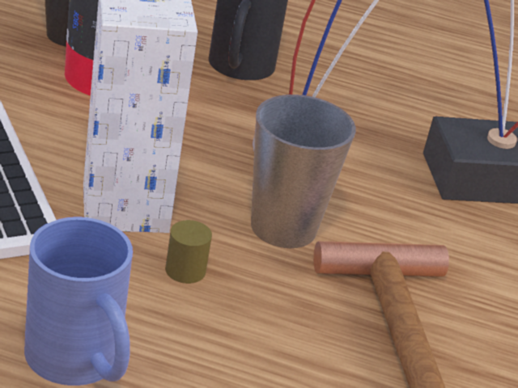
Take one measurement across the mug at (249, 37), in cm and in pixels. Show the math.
True span ≈ 7.0 cm
Edges: (212, 32), (279, 42)
Span in pixels = √((279 − 212)² + (42 − 32)²) = 68 px
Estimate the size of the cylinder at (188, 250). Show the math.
True span ≈ 5.0 cm
Edges: (183, 282), (193, 220)
Span in pixels = √((193 − 183)² + (282 − 220)²) = 63 px
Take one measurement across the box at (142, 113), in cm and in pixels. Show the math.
True span ≈ 7.5 cm
Edges: (90, 110), (184, 117)
Span in pixels = √((184 − 90)² + (117 − 110)²) = 94 px
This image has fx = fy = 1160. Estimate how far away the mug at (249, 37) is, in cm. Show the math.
Distance from the camera = focal length × true span ÷ span in pixels = 1160 × 7.0 ÷ 68 = 119.4 cm
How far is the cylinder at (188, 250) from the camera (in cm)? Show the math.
Distance from the camera = focal length × true span ÷ span in pixels = 1160 × 5.0 ÷ 63 = 92.1 cm
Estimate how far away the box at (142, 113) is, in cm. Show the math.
Distance from the camera = focal length × true span ÷ span in pixels = 1160 × 7.5 ÷ 94 = 92.6 cm
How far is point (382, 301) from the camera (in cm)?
92.6
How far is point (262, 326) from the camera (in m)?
0.90
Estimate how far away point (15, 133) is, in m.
1.04
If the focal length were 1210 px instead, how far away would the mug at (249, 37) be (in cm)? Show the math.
Distance from the camera = focal length × true span ÷ span in pixels = 1210 × 7.0 ÷ 68 = 124.6 cm
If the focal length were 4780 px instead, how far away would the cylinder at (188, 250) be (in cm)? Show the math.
Distance from the camera = focal length × true span ÷ span in pixels = 4780 × 5.0 ÷ 63 = 379.4 cm
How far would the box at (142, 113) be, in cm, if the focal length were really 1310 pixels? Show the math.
Distance from the camera = focal length × true span ÷ span in pixels = 1310 × 7.5 ÷ 94 = 104.5 cm
